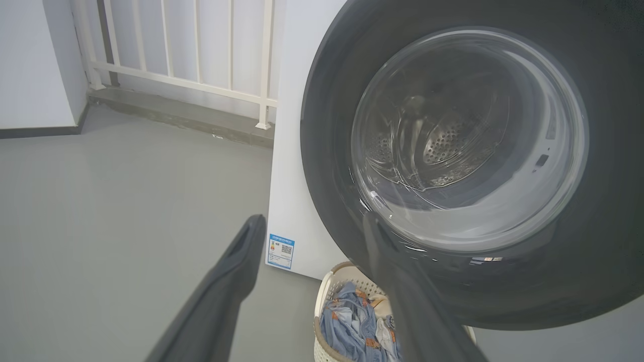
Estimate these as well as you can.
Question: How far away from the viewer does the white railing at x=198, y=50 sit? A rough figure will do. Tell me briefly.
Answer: The camera sees the white railing at x=198, y=50 at a depth of 119 centimetres.

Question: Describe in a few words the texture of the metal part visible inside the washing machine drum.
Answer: Dotted with small holes

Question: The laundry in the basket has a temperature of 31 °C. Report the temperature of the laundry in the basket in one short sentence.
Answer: The laundry in the basket is at 31 °C.

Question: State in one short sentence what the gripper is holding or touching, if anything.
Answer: The gripper's jaws are open and holding nothing.

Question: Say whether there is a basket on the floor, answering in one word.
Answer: Yes

